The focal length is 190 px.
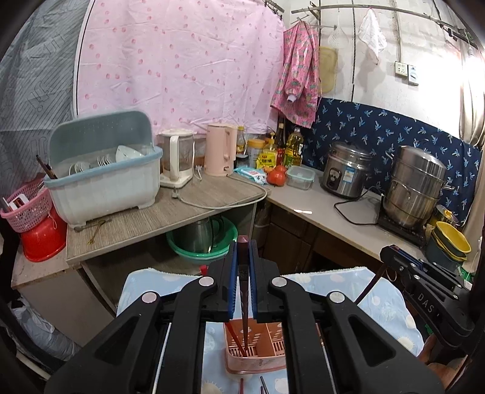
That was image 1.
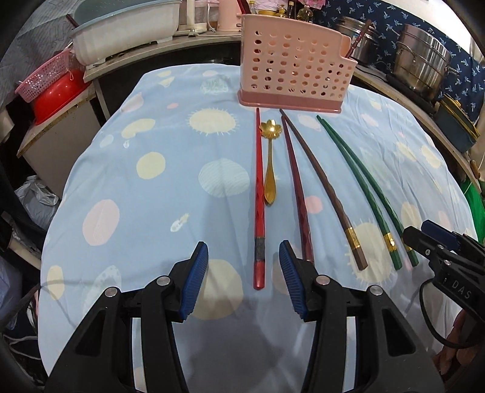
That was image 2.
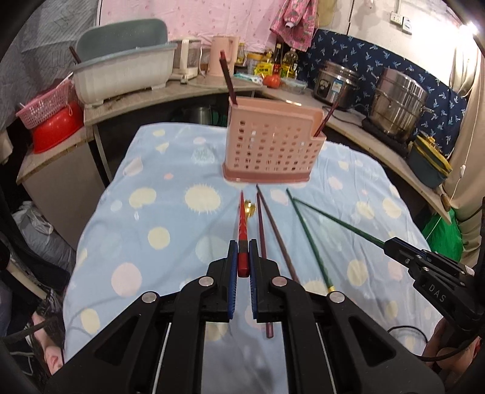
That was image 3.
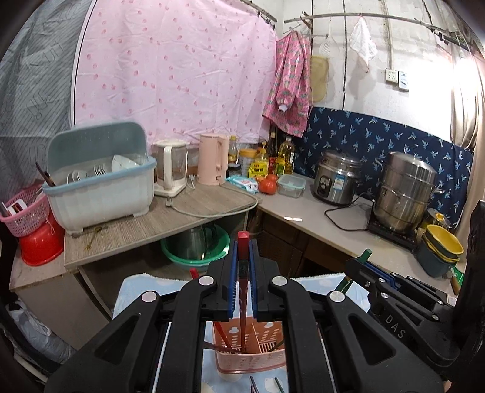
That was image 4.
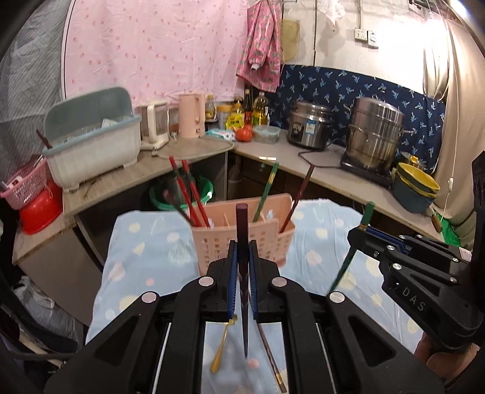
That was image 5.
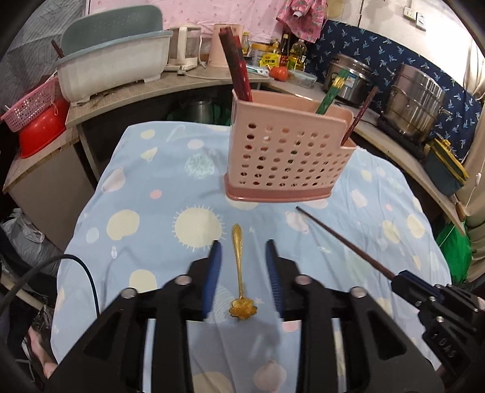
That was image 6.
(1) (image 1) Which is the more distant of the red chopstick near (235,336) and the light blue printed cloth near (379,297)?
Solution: The light blue printed cloth.
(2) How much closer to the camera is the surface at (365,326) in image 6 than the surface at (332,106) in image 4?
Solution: 103.4 cm.
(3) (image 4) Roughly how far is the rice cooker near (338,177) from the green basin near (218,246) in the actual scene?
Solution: ~67.6 cm.
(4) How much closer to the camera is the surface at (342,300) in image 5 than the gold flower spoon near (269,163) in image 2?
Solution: 13.3 cm.
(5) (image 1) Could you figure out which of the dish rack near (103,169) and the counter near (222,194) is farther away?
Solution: The counter.
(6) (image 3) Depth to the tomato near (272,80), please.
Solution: ~87.5 cm.
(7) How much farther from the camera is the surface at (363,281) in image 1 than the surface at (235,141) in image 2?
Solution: 19.7 cm.
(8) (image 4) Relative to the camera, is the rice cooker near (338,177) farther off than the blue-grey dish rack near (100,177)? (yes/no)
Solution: Yes.
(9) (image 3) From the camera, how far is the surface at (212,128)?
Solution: ~46.7 cm.
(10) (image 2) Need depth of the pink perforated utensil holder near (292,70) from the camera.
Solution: ~21.4 cm.
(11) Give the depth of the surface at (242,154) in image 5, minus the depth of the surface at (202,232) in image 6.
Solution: 64.6 cm.
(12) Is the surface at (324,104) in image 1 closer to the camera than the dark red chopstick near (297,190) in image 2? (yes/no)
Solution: No.
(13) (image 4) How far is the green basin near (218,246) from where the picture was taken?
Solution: ~88.2 cm.
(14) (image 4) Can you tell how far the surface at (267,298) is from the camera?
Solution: ~7.2 cm.
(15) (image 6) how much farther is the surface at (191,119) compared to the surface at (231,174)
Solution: ~49.9 cm.
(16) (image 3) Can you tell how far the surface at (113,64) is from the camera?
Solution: ~37.1 cm.
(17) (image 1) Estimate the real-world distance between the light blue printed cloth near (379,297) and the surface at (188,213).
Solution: ~62.2 cm.
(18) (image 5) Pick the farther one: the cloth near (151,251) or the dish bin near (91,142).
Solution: The dish bin.
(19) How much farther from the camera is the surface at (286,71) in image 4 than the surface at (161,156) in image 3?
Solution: 59.3 cm.
